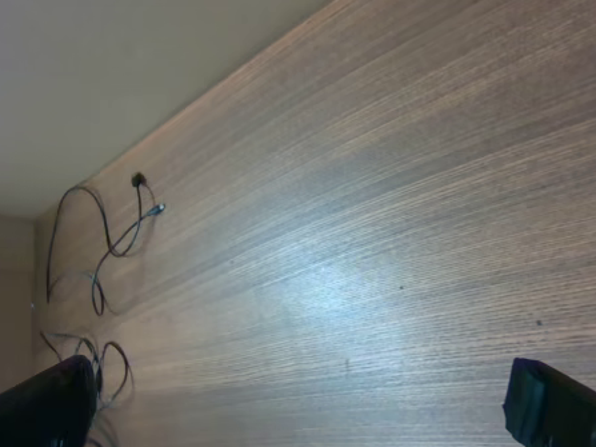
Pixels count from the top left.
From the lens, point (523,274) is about 31 cm away.
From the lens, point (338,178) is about 43 cm away.
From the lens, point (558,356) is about 29 cm away.
